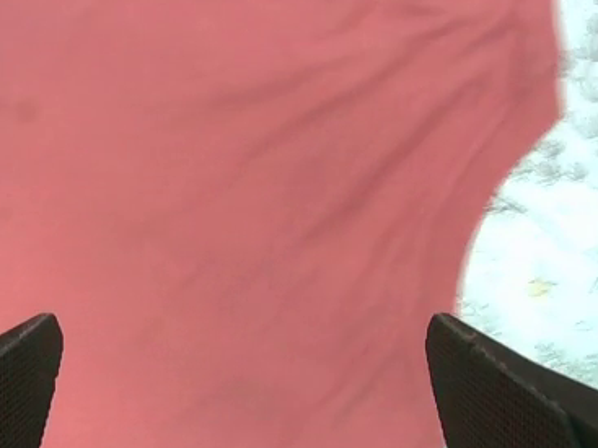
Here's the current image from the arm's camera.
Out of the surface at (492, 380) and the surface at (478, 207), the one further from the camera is the surface at (478, 207).
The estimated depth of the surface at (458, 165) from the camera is 13.3 in.
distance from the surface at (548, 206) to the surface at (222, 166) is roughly 6.6 in
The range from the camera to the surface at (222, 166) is 13.5 in.
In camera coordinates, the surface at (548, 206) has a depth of 13.2 in.
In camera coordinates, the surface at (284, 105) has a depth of 13.5 in.
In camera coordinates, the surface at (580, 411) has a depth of 3.6 in.
